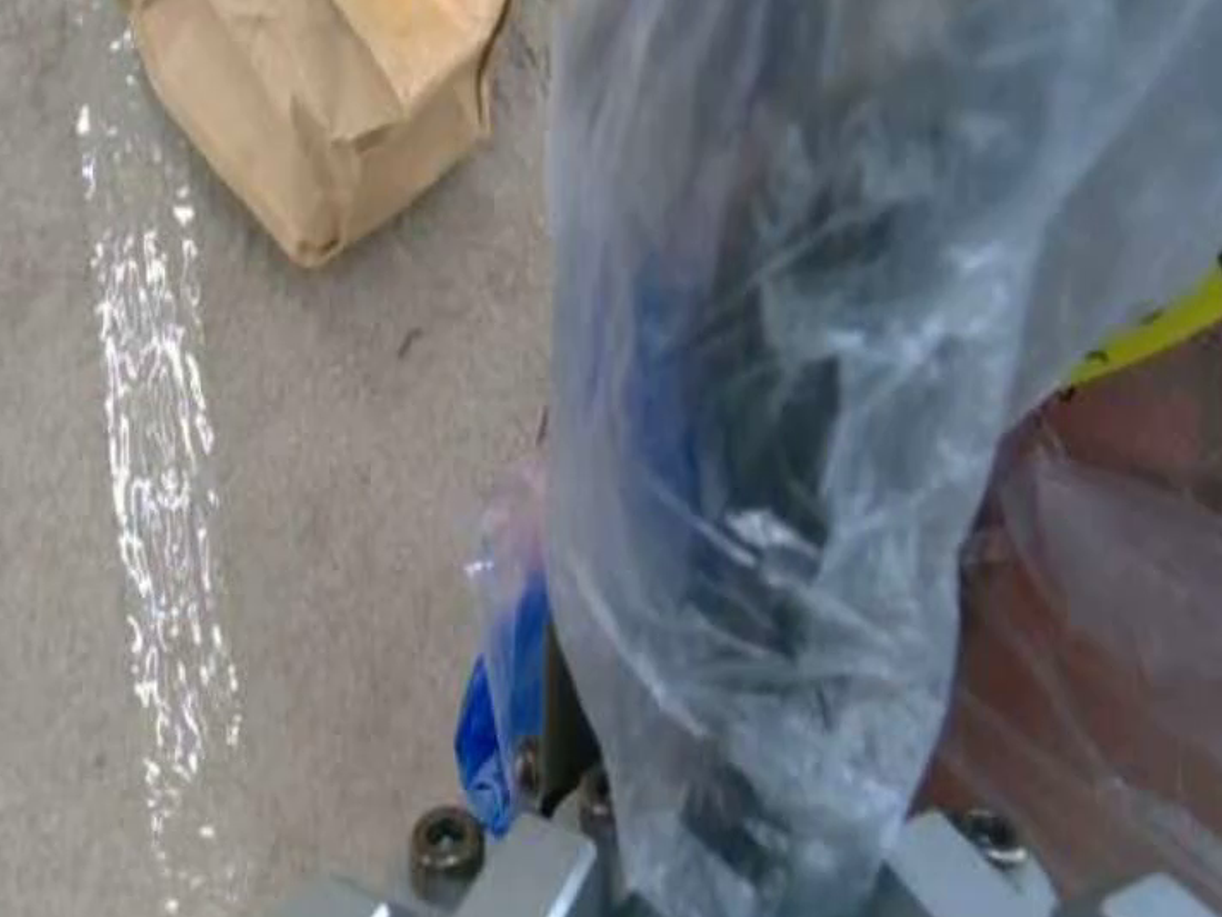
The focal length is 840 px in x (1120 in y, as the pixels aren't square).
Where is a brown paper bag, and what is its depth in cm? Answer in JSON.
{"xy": [320, 88], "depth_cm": 30.6}
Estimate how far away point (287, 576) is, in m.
0.372
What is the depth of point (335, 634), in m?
0.379
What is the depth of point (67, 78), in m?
0.342
